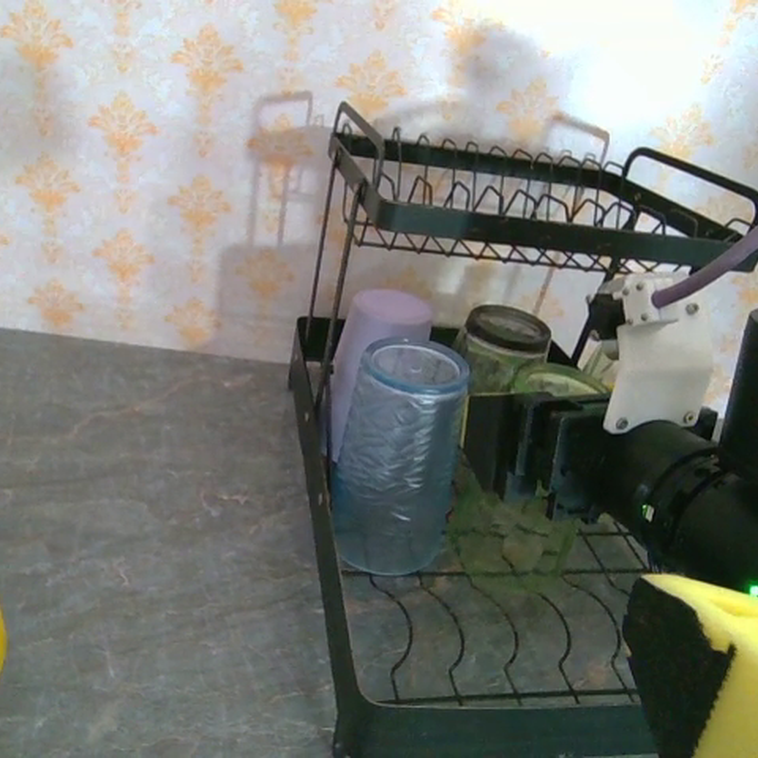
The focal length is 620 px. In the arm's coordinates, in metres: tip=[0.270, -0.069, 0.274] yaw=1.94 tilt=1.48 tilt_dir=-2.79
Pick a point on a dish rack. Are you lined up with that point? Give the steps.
Dish rack: at (322, 458)
Going straight down, the gripper lands: below the picture
Gap right in the picture ≈ 0.034 m
Gap up in the picture ≈ 0.287 m
Picture right, in the arm's axes = (cos(yaw), sin(yaw)) = (cos(1.94), sin(1.94)) = (-0.361, 0.933)
Picture up, in the arm's axes = (-sin(yaw), cos(yaw)) = (-0.933, -0.361)
Move = gap right × picture right + gap up × picture up = 0.034 × (-0.361, 0.933) + 0.287 × (-0.933, -0.361) = (-0.280, -0.072) m
Target = tip + move = (0.270, -0.069) + (-0.280, -0.072) = (-0.010, -0.141) m
Distance to move = √((-0.280)² + (-0.072)²) = 0.289 m
Lined up (within 0.02 m)? 0.289 ≥ 0.02, so no
